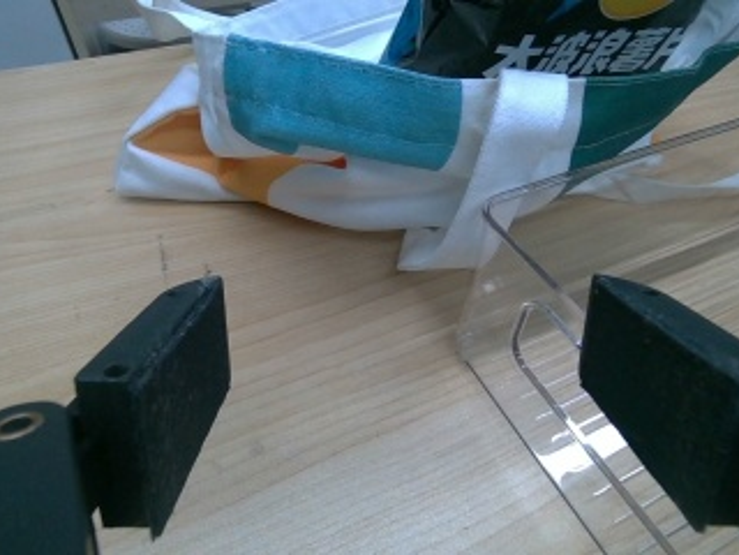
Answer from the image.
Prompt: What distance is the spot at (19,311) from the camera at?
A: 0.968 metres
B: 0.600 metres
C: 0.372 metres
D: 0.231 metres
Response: D

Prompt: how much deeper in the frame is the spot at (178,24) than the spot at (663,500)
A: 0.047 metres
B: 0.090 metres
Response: B

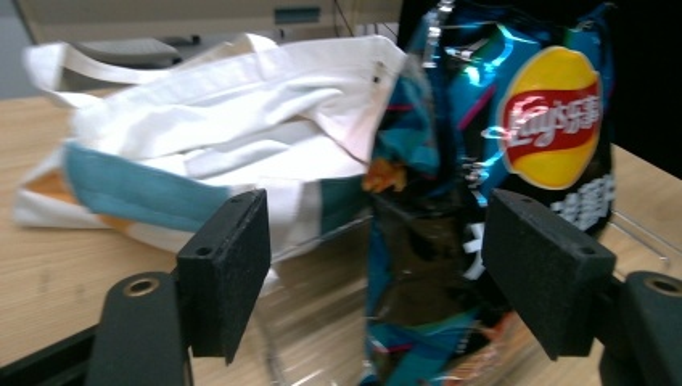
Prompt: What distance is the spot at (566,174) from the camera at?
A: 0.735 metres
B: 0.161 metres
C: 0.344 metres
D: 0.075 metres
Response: B

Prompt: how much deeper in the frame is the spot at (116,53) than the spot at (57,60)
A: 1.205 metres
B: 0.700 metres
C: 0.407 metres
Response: A

